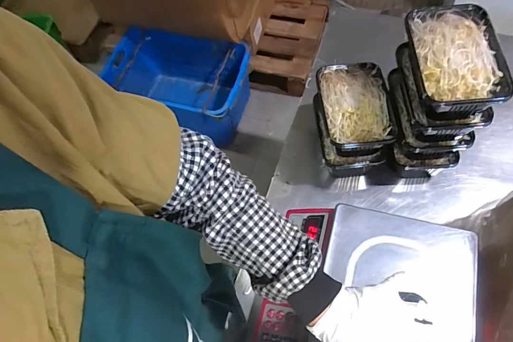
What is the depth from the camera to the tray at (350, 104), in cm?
63.9
